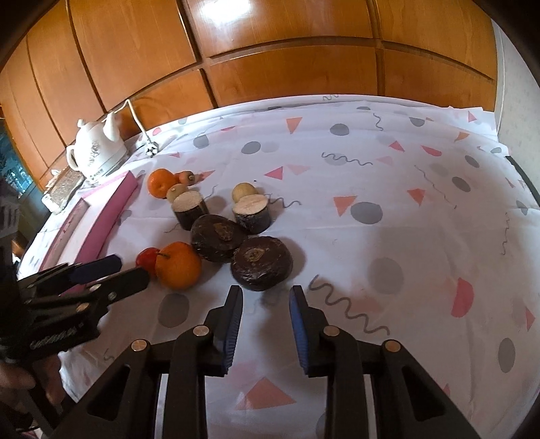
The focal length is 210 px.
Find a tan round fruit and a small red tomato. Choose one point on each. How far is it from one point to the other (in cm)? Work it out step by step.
Tan round fruit: pixel (242, 189), depth: about 20.3 cm
Small red tomato: pixel (145, 259), depth: about 16.4 cm
Gap across the image: about 10.9 cm
Depth gap = 20.3 - 16.4 = 3.9 cm
Distance = sqrt(gap across the image^2 + depth gap^2) = sqrt(10.9^2 + 3.9^2) = 11.6 cm
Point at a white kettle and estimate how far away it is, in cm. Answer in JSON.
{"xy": [98, 151], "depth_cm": 36.7}
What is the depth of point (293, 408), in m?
0.09
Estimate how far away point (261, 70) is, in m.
0.34
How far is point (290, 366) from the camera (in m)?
0.11
